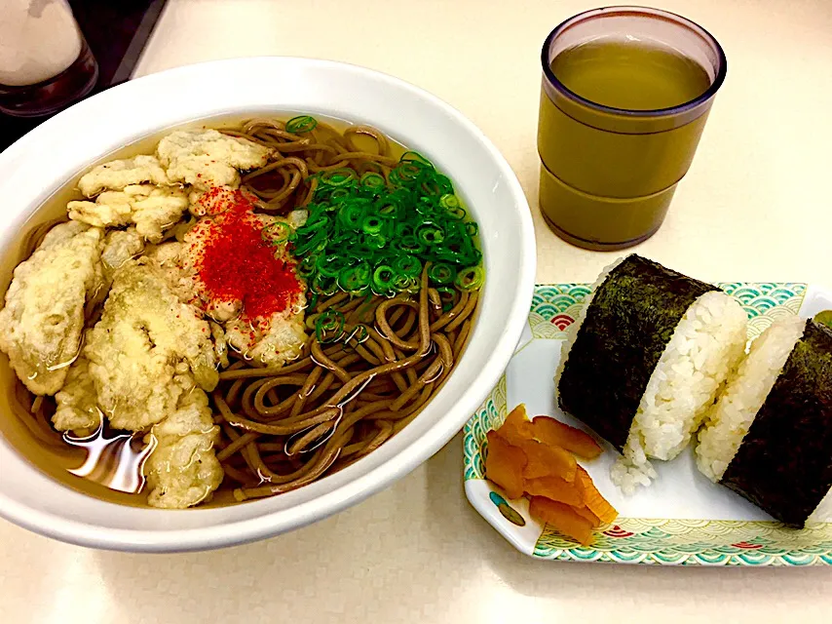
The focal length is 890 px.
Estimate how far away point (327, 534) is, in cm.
30.8
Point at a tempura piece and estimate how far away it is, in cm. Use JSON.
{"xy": [146, 347], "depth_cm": 30.4}
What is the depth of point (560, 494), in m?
0.302
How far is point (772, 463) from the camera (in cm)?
29.6
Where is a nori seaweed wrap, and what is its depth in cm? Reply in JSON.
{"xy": [648, 360], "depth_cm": 31.1}
